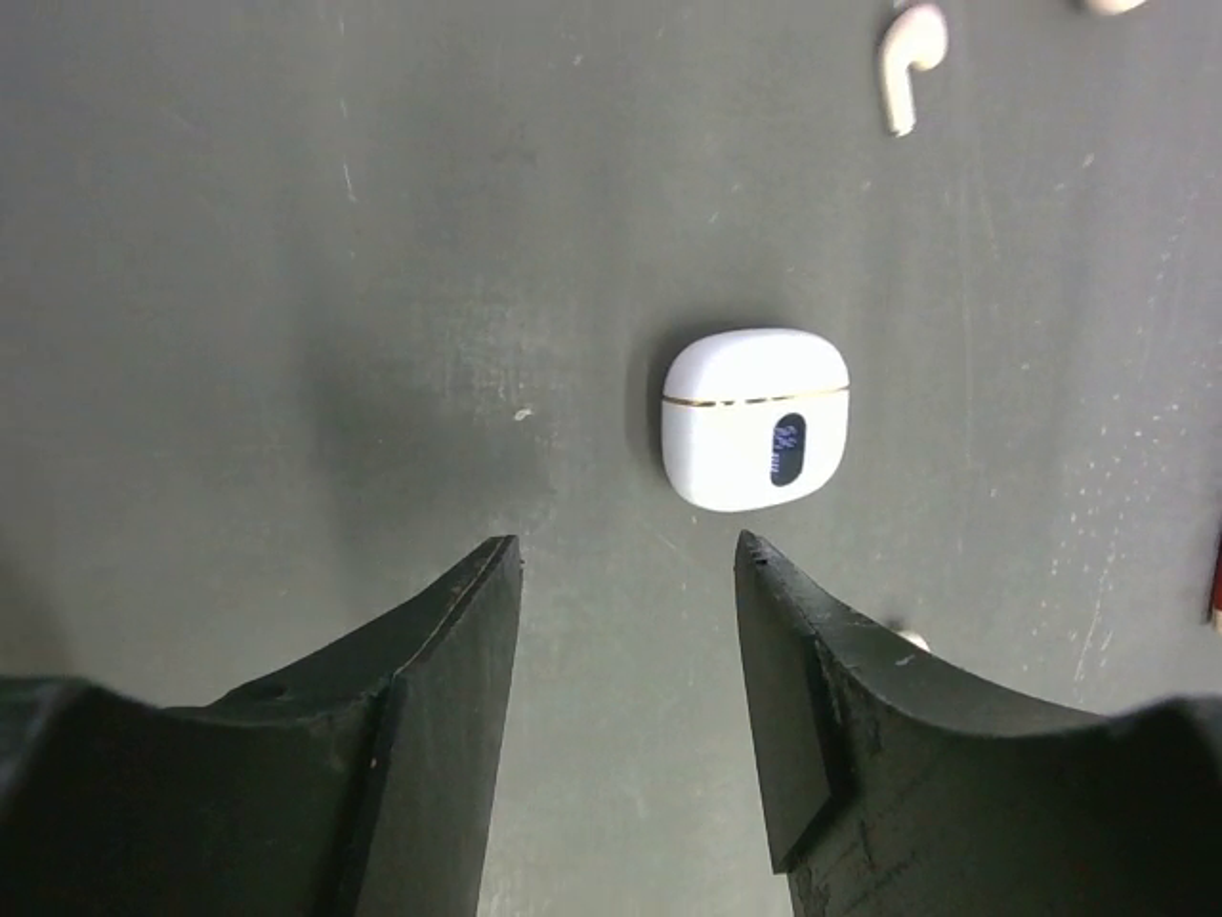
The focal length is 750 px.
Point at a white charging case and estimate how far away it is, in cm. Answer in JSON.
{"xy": [753, 400], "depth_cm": 17.7}
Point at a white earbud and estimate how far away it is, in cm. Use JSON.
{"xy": [919, 39], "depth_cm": 20.2}
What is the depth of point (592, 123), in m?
0.17
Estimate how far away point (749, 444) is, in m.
0.18
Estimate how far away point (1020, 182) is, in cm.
25.1
